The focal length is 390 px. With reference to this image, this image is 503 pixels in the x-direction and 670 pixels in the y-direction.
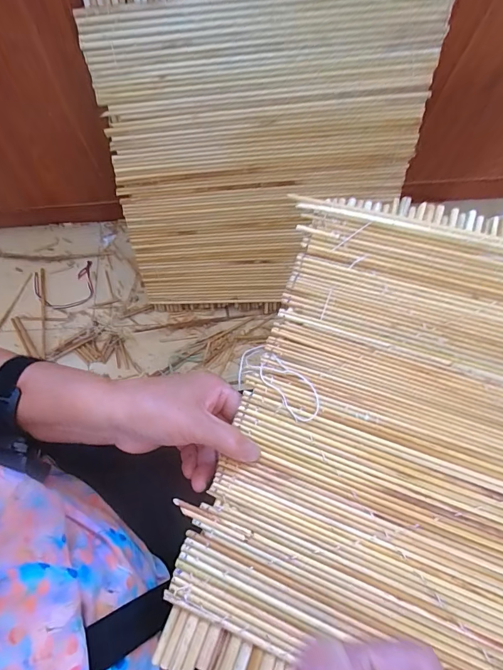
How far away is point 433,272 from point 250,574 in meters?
0.279

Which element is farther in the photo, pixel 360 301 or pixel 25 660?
pixel 360 301

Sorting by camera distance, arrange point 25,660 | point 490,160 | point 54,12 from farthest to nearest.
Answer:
point 490,160 → point 54,12 → point 25,660

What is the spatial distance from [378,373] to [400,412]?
0.109ft

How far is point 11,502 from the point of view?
0.759 ft

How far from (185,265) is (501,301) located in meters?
0.514

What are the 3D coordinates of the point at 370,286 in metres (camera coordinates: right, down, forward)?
(0.098, -0.040, 0.350)

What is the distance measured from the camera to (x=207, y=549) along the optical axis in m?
0.266

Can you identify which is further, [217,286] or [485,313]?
[217,286]

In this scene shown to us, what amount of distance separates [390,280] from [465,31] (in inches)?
18.81

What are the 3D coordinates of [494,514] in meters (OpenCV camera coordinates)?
(0.157, 0.120, 0.272)

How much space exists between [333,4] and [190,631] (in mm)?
673

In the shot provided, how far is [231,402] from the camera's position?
31.3 cm

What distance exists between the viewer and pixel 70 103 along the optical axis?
57.9 cm

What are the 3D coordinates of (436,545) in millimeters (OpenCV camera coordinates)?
(118, 139, 265)

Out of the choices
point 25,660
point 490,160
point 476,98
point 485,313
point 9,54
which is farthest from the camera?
point 490,160

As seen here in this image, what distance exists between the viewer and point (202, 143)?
0.586 meters

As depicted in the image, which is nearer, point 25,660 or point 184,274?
point 25,660

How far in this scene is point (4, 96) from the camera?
564 millimetres

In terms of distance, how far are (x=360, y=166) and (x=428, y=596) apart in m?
0.573

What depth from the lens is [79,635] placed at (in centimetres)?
22.7

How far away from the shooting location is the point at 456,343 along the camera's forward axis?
0.325 meters

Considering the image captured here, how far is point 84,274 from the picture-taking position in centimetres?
81.0
